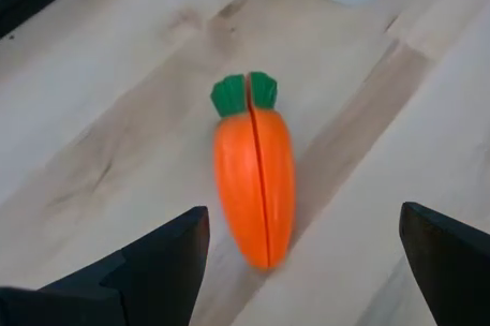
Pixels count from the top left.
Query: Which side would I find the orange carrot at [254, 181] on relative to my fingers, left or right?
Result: Left
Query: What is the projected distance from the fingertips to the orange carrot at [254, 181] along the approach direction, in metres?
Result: 0.040m
